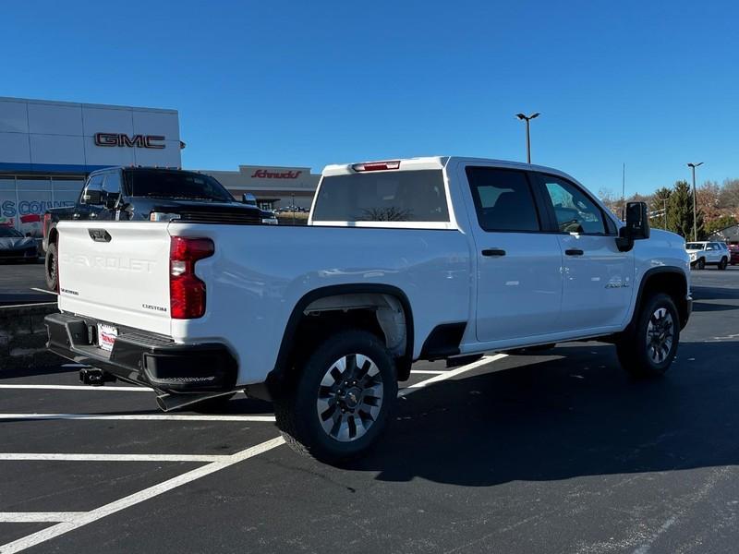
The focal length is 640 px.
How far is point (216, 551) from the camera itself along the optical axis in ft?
10.1

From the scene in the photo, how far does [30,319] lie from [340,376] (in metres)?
5.06

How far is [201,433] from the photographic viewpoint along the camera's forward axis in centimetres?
493

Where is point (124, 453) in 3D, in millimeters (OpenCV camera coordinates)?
(-1705, 1229, 4449)

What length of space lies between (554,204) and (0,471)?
476 cm

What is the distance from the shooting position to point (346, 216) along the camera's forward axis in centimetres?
584

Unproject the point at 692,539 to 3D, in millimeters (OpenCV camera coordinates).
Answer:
(1610, 1311, 3193)

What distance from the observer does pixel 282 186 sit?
2260 inches

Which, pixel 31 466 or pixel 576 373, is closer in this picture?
pixel 31 466

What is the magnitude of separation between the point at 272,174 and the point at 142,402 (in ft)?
173

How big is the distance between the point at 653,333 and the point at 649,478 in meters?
2.96

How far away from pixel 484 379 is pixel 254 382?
3.59m

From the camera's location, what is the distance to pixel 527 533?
10.7 ft

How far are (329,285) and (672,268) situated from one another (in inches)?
173

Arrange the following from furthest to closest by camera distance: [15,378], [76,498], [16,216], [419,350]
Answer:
[16,216] → [15,378] → [419,350] → [76,498]

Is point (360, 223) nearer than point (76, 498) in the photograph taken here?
No

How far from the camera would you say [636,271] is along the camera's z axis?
6297 millimetres

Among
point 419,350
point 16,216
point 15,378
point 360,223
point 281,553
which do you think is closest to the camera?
point 281,553

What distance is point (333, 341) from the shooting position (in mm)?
4074

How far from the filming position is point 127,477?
157 inches

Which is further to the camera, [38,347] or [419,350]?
[38,347]

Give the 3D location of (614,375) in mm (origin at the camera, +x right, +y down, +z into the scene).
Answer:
(2631, 1055, 6867)

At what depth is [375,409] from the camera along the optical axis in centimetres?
429
